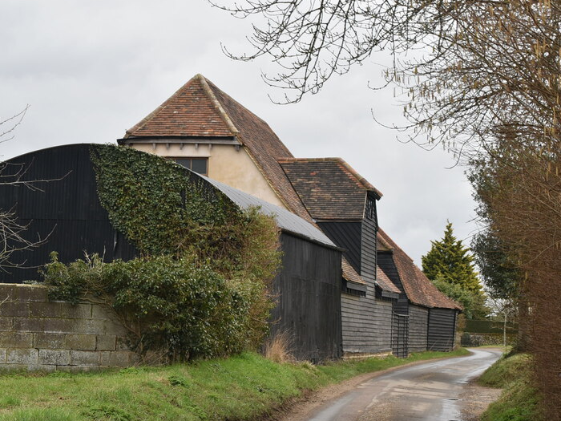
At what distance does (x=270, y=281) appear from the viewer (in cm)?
2021

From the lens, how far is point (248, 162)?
29.4 metres

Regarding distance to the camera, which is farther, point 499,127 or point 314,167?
point 314,167

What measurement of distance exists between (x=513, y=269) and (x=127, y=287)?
13219 millimetres

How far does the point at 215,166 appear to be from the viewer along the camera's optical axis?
29.4m

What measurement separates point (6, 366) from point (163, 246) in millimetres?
5723

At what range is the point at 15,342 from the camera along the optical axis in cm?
1410

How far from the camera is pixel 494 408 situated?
15446 mm

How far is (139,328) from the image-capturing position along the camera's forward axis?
14.5m

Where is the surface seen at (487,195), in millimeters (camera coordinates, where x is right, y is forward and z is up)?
(4053, 15410, 297)

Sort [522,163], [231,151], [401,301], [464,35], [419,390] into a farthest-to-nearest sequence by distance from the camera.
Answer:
[401,301], [231,151], [419,390], [522,163], [464,35]

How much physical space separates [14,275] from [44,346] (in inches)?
223

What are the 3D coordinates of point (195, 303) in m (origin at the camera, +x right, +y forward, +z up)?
(-1.58, 14.69, -1.74)

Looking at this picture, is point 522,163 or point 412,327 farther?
point 412,327

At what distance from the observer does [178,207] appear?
62.6 ft

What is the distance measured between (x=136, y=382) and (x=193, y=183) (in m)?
8.44

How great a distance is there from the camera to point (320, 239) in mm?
26747

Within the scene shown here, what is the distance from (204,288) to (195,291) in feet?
0.81

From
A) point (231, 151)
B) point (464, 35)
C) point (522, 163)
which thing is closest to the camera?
point (464, 35)

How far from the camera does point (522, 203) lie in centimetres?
901

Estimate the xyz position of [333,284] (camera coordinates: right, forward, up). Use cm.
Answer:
(185, 2733, -257)

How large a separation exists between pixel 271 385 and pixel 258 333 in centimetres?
309

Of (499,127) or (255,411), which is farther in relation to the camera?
(255,411)
